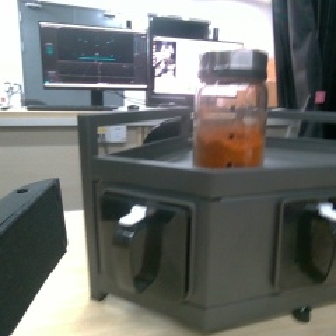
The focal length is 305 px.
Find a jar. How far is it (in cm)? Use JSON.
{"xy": [230, 111], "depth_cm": 23.1}
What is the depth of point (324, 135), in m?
1.557
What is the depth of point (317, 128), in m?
1.541
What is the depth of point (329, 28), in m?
1.450
